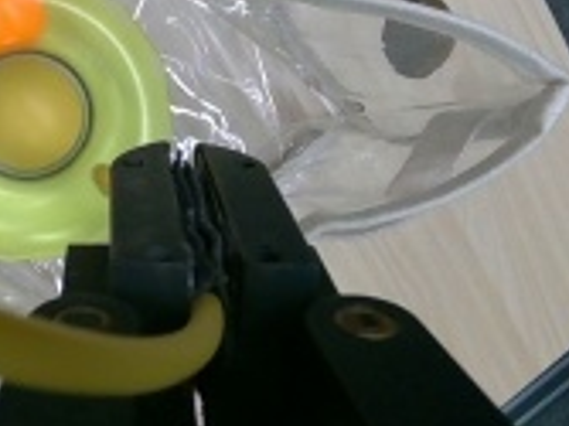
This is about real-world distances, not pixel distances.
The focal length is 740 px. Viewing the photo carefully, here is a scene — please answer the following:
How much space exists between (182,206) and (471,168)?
0.172 meters

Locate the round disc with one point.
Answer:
(28, 117)

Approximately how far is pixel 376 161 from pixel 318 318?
0.400 m

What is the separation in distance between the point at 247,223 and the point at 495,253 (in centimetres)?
45.7

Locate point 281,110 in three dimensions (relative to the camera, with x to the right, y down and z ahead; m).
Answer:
(-0.003, -0.059, 0.434)

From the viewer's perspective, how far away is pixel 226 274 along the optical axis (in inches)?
3.38

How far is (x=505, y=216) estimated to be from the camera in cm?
52.1

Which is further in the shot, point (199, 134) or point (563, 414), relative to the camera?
point (563, 414)

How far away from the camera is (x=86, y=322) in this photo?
0.074 meters

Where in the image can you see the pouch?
(420,117)

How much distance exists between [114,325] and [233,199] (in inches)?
1.04

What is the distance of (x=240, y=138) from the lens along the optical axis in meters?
0.427

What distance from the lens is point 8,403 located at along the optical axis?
2.38 inches

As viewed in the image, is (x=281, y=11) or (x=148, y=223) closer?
(x=148, y=223)

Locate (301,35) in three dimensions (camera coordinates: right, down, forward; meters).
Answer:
(0.009, -0.101, 0.430)

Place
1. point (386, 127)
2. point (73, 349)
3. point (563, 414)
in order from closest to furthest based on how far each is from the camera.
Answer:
point (73, 349) → point (386, 127) → point (563, 414)

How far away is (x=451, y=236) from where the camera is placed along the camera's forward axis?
0.506 m

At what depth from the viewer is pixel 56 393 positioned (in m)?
0.063

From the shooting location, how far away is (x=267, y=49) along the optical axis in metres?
0.423
